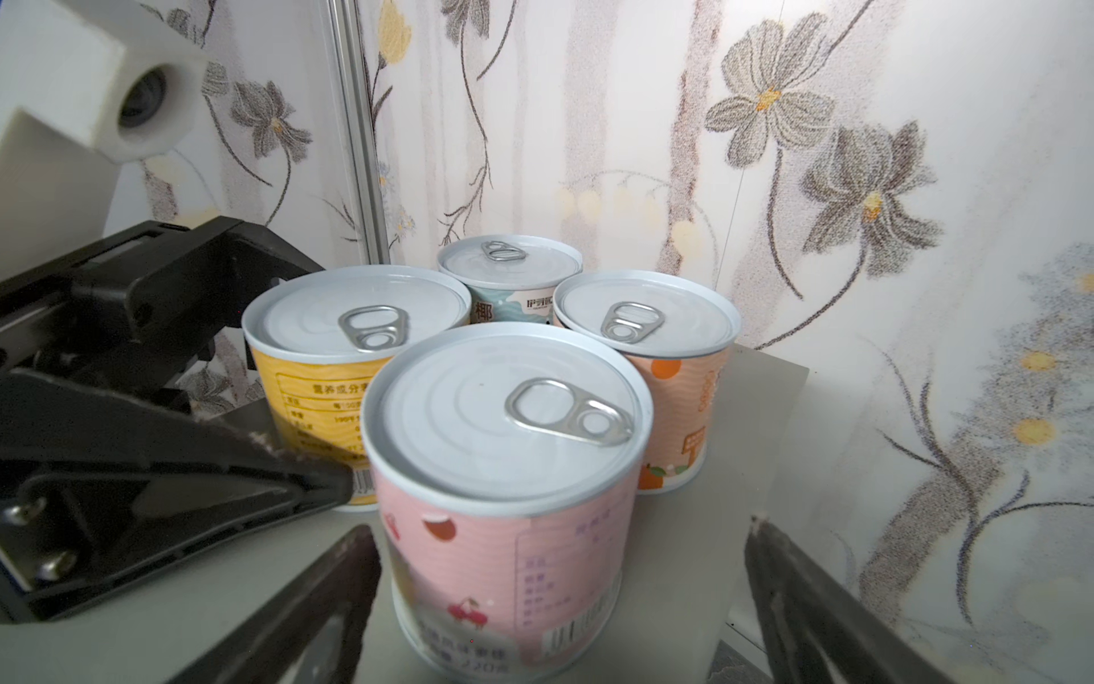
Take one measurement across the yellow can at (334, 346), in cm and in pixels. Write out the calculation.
Physical size ≈ 7.4 cm
Endpoints: (285, 421), (390, 265)
Apparent size = √((390 − 285)² + (421 − 265)²) = 188 px
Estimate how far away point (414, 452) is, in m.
0.085
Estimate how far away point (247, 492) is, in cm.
12.1
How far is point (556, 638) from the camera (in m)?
0.099
